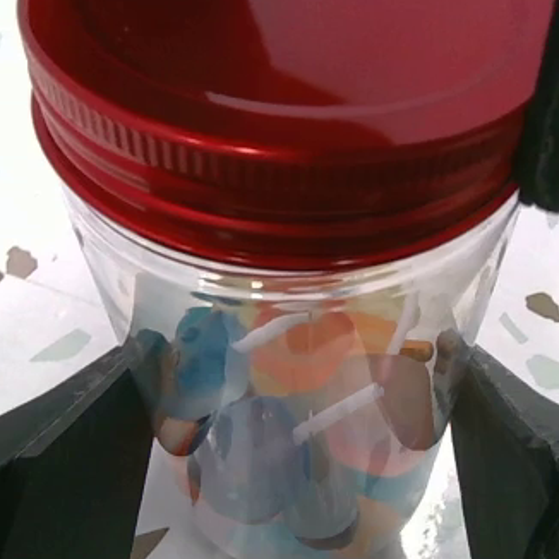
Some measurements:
The gap between the jaw tips and the red lid is about 92 millimetres.
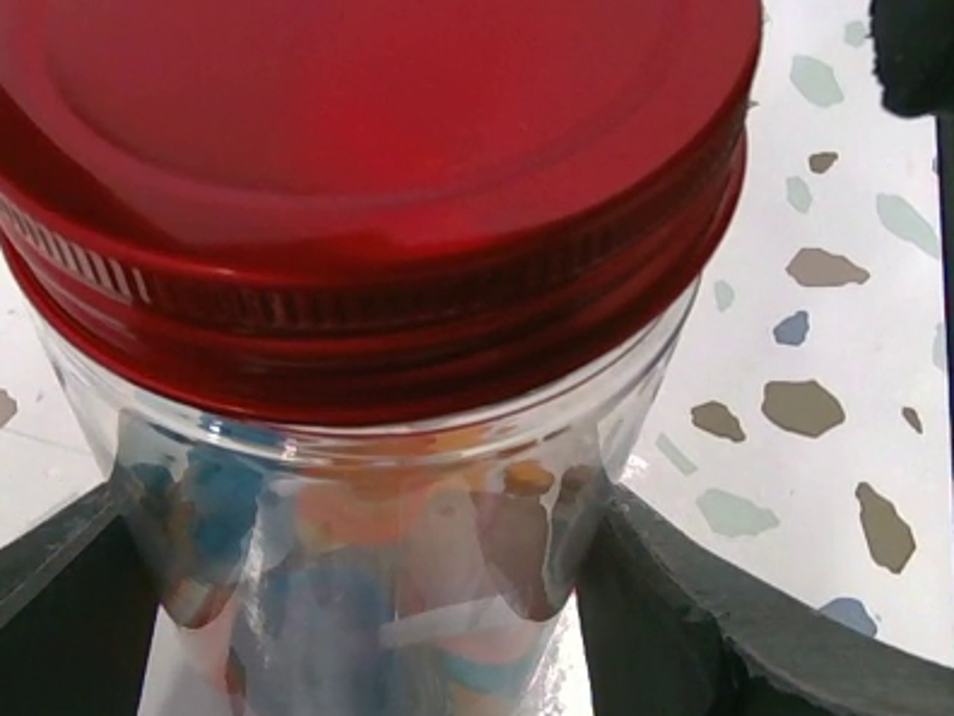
The gap between the jaw tips and the red lid is about 93 millimetres.
